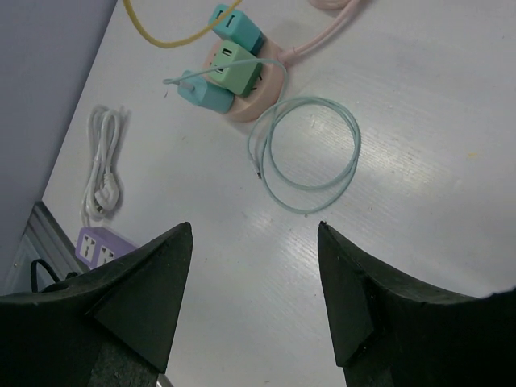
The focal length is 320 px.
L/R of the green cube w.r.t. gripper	left
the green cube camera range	315 mm
